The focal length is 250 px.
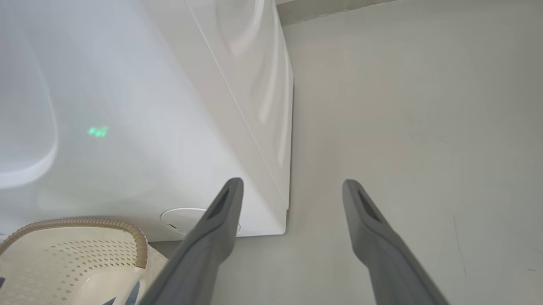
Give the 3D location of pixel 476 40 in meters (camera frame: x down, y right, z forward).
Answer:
(-0.248, 0.450, 0.514)

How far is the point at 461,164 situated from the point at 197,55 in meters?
0.394

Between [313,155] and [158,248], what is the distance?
0.303 metres

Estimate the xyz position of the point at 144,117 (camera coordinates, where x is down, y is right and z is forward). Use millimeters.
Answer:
(-26, -94, 190)

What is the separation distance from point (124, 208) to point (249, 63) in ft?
0.768

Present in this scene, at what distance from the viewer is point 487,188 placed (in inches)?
12.98

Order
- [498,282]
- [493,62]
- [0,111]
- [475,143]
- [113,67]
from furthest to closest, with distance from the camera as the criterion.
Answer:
[493,62], [475,143], [498,282], [0,111], [113,67]

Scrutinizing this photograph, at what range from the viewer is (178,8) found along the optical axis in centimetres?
15.9

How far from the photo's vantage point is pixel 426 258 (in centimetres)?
30.5

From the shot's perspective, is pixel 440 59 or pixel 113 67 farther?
pixel 440 59

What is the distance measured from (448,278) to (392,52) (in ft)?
1.582

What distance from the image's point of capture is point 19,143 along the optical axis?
256 mm

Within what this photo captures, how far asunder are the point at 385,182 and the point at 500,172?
0.157 meters

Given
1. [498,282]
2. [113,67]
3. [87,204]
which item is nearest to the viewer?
[113,67]

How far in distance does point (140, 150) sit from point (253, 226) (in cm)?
17.7

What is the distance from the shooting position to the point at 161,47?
145mm

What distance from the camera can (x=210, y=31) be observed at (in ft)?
0.653

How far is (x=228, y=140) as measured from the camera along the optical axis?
0.701 feet

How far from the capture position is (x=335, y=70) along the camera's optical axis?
589mm

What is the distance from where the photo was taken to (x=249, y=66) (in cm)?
28.4

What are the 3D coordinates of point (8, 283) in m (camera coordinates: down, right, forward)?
(0.186, -0.371, 0.356)

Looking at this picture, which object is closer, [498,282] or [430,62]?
[498,282]
